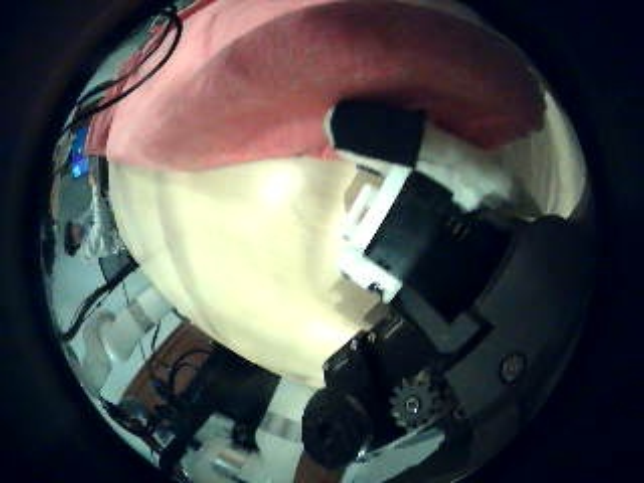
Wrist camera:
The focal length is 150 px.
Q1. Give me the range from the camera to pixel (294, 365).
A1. Approx. 16.0 centimeters

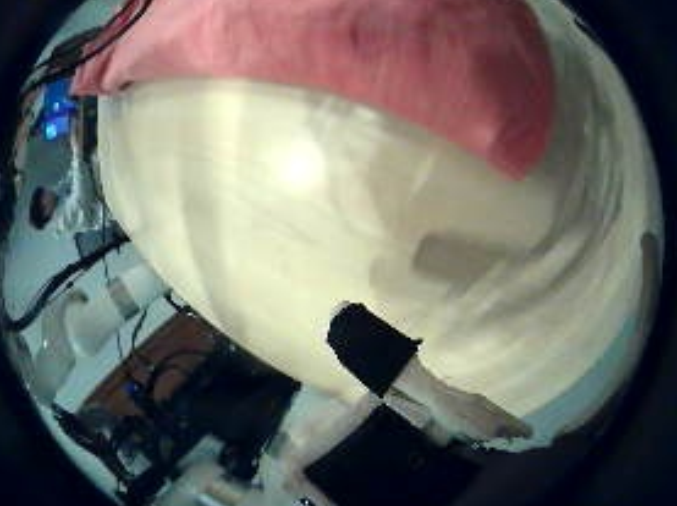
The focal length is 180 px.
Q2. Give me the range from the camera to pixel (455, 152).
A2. Approx. 6.1 centimeters

